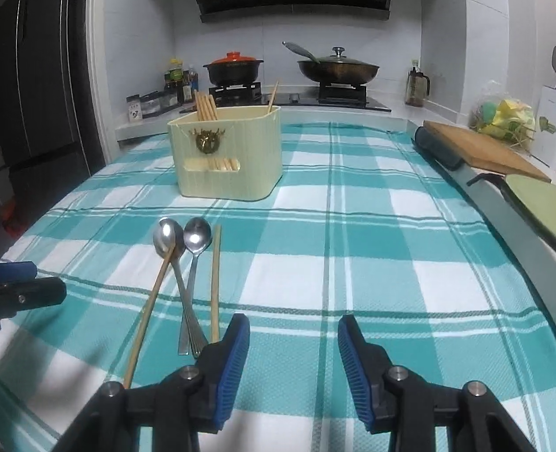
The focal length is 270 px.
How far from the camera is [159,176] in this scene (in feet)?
1.722

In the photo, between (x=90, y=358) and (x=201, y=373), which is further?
(x=90, y=358)

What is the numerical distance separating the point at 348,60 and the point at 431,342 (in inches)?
38.90

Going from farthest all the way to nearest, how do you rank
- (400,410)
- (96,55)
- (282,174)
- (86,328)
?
(96,55), (282,174), (86,328), (400,410)

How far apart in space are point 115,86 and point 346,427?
45.87 inches

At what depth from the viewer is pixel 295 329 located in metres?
0.215

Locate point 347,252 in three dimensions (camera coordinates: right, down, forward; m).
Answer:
(0.077, 0.029, 0.295)

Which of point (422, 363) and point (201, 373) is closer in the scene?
point (201, 373)

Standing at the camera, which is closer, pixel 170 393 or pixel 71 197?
pixel 170 393

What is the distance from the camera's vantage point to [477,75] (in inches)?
25.24

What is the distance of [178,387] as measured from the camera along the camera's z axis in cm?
6.5

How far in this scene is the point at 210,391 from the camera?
2.59 inches

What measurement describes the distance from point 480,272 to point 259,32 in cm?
137.0

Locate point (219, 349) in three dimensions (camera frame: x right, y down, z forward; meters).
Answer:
(-0.021, 0.043, 0.087)

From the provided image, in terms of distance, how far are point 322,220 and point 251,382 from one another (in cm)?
23.1

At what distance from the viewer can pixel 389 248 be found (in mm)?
298

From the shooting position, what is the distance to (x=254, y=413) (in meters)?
0.153

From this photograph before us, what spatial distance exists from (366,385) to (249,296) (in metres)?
0.189

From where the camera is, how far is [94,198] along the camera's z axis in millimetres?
469

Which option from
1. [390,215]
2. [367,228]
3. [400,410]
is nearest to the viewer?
[400,410]

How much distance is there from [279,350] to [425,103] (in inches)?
49.31

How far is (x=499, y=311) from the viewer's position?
198 mm

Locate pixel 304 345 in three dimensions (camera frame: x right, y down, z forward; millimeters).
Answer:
(20, 94, 200)
